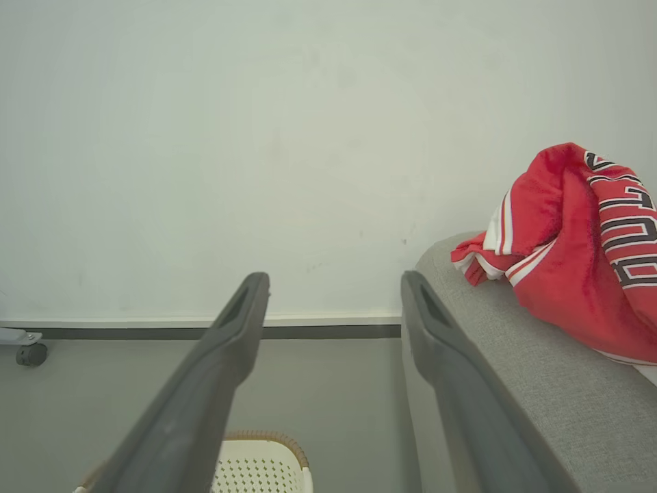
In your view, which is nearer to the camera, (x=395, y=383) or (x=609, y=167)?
(x=609, y=167)

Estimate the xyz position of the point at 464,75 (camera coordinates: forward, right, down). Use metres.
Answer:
(0.537, 0.218, -0.274)

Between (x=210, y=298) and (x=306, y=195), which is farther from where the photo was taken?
(x=210, y=298)

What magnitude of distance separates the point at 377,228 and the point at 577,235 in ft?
1.363

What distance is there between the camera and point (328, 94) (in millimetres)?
574

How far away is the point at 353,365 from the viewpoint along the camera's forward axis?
704mm

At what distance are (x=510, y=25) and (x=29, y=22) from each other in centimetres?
78.1

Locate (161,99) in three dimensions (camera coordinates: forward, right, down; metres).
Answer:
(0.607, -0.291, -0.255)

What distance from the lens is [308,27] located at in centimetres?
53.7

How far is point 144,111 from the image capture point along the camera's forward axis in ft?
2.032

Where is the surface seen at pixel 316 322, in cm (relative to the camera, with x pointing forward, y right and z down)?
(75.7, -2.8, 17.5)

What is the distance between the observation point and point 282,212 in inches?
26.31

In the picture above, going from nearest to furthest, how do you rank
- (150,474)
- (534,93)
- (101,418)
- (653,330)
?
(150,474) < (653,330) < (534,93) < (101,418)

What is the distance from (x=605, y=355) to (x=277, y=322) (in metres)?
0.634

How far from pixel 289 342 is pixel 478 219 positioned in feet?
1.653

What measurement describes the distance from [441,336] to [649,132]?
28.29 inches

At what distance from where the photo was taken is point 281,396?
65.5cm

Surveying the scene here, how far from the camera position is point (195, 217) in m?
0.693

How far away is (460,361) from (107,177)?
78.3 centimetres

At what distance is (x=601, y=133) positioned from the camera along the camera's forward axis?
1.777ft

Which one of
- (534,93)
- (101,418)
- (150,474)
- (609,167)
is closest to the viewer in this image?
(150,474)

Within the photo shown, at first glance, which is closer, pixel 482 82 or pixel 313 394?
pixel 482 82

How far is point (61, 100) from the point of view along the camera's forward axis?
0.626 metres
